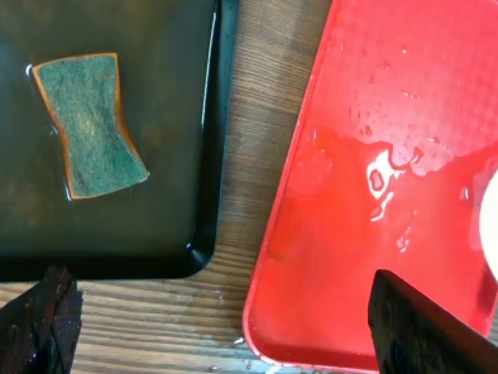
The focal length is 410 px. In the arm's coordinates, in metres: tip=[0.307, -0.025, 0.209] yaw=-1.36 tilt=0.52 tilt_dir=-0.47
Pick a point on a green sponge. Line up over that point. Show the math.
Green sponge: at (76, 78)
Where the gripper would land: (125, 181)
Offset right in the image ≈ -0.031 m
Offset up in the image ≈ 0.067 m
Image right, in the arm's axes = (cos(yaw), sin(yaw)) = (cos(-1.36), sin(-1.36)) = (0.209, -0.978)
Image up, in the arm's axes = (-sin(yaw), cos(yaw)) = (0.978, 0.209)
Move = offset right · image right + offset up · image up = -0.031 · (0.209, -0.978) + 0.067 · (0.978, 0.209) = (0.059, 0.044) m
Goal = tip + move = (0.307, -0.025) + (0.059, 0.044) = (0.366, 0.019) m
Distance to move = √(0.059² + 0.044²) = 0.074 m
Lined up to begin with (within 0.02 m)? 0.074 ≥ 0.02, so no
